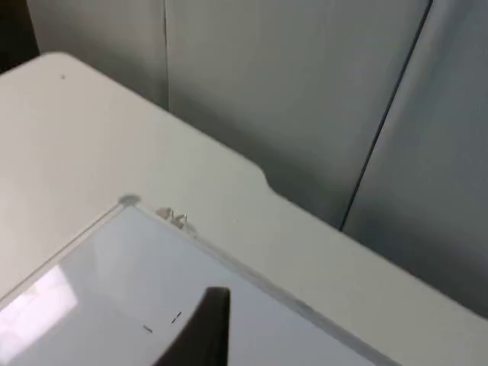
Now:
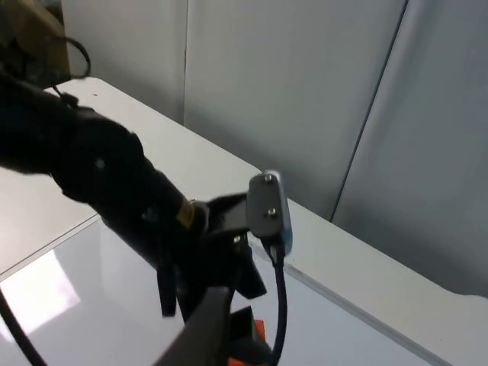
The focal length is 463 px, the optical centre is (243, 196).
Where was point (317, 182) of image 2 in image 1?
[326, 179]
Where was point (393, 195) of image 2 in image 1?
[417, 200]
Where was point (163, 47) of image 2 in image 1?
[139, 17]
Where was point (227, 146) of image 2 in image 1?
[220, 134]
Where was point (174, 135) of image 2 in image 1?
[157, 124]
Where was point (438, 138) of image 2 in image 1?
[479, 139]
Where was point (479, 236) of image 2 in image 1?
out of view
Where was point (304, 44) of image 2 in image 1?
[310, 18]
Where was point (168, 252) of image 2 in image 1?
moved
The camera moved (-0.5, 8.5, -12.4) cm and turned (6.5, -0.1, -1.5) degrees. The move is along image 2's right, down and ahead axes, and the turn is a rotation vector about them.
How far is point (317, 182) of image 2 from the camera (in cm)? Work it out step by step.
In image 1: (326, 179)
Lens distortion: small
Without the rotation = (326, 179) rotated by (-6.5, 0.1, 1.5) degrees = (327, 234)
Disparity in y = 234 - 182 = 52 px
Pixels from centre = 234 - 196 = 38 px
Depth = (focal length × move down - pixels from centre × move ahead) / disparity = (463 × 8.5 - 38 × (-12.4)) / 52 = (3935.5 - (-471.2)) / 52 = 4406.7 / 52 = 84.7 cm
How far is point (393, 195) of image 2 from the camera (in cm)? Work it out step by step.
In image 1: (417, 200)
Lens distortion: small
Without the rotation = (417, 200) rotated by (-6.5, 0.1, 1.5) degrees = (418, 257)
Disparity in y = 257 - 195 = 62 px
Pixels from centre = 257 - 196 = 61 px
Depth = (focal length × move down - pixels from centre × move ahead) / disparity = (463 × 8.5 - 61 × (-12.4)) / 62 = (3935.5 - (-756.4)) / 62 = 4691.9 / 62 = 75.7 cm
